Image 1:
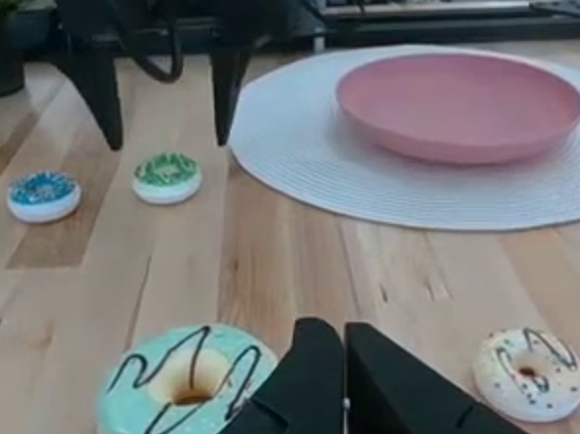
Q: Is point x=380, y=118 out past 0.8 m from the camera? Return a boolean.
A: False
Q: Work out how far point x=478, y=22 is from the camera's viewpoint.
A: 0.751 m.
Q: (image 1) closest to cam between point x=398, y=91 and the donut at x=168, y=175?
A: The donut at x=168, y=175.
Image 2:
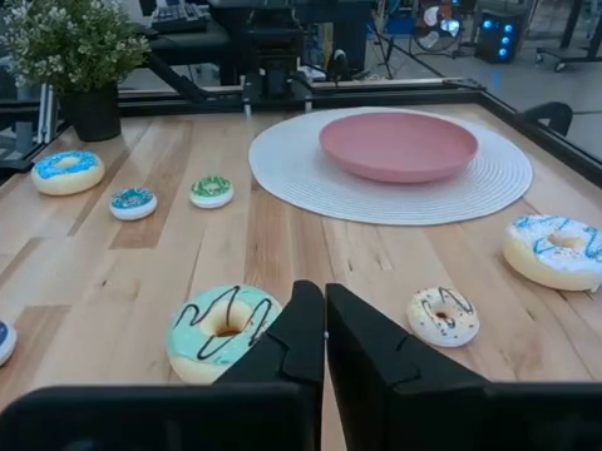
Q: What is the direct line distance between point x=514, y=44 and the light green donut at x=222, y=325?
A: 4.421 m.
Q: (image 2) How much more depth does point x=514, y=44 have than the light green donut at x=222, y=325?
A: 3.533 m.
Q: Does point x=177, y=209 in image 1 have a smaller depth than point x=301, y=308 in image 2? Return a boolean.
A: False
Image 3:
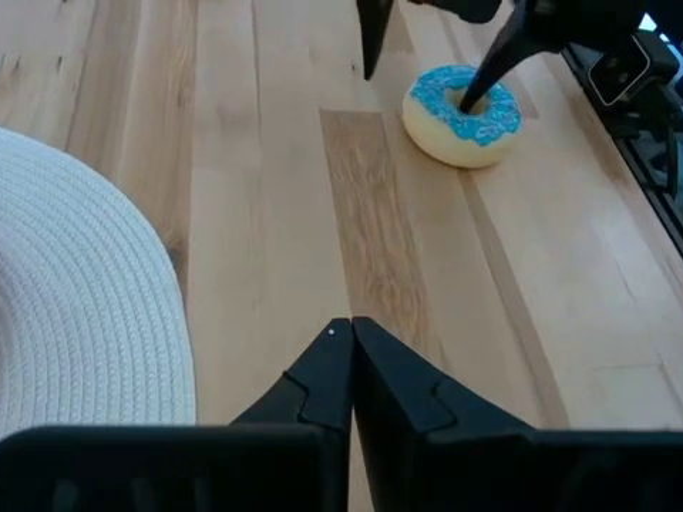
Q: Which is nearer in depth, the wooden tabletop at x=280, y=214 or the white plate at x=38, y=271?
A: The white plate.
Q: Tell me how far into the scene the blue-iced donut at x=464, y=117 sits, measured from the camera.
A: 0.313 m.
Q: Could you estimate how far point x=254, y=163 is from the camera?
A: 0.294 m.
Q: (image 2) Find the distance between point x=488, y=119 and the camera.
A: 0.675 m.
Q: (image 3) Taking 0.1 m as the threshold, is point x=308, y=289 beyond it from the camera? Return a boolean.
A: True
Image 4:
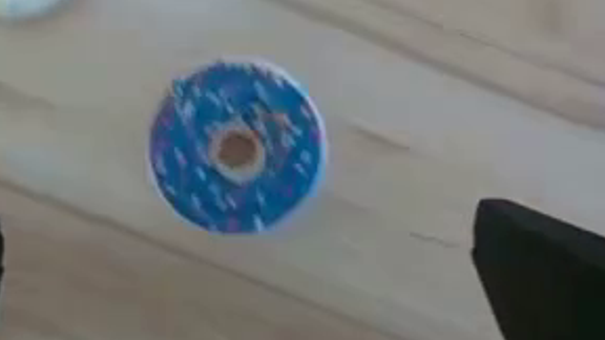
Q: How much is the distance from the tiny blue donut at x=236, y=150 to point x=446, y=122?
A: 0.063 m.
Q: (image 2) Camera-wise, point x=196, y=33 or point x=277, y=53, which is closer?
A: Point x=277, y=53.
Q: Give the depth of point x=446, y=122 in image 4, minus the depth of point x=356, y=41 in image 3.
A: -0.176 m.
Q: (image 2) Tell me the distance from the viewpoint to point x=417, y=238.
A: 0.396 m.
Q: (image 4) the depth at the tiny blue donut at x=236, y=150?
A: 0.183 m.
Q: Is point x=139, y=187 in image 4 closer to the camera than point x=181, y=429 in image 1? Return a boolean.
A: True
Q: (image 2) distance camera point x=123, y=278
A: 0.347 m.
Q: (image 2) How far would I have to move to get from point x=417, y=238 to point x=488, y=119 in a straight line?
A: 0.386 m.
